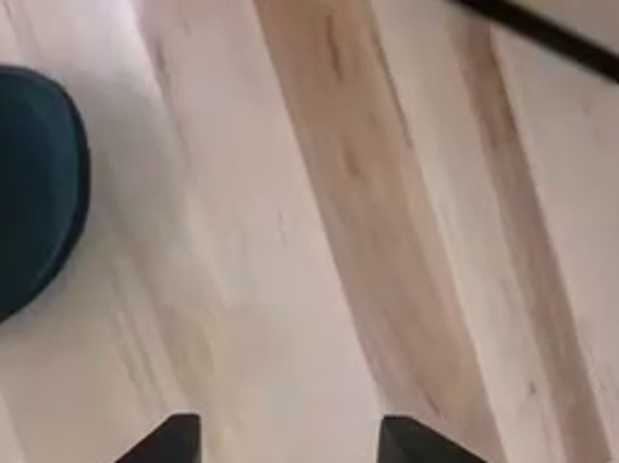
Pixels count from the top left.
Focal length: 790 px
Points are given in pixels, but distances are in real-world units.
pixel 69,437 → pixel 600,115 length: 25.3 cm
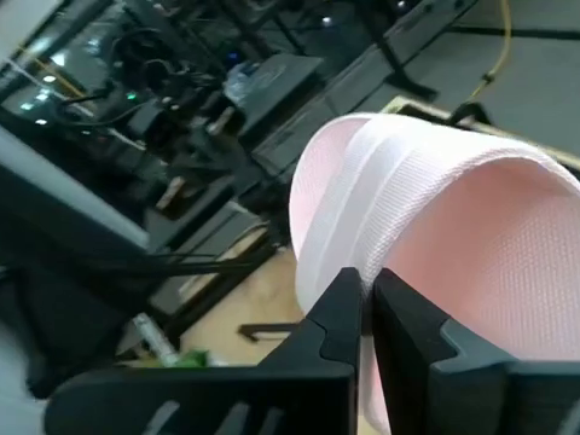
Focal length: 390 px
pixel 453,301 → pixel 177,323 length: 84.7 cm
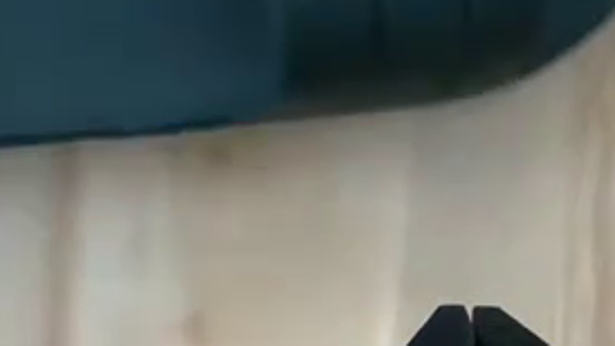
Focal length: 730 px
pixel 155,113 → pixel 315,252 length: 6.1 cm
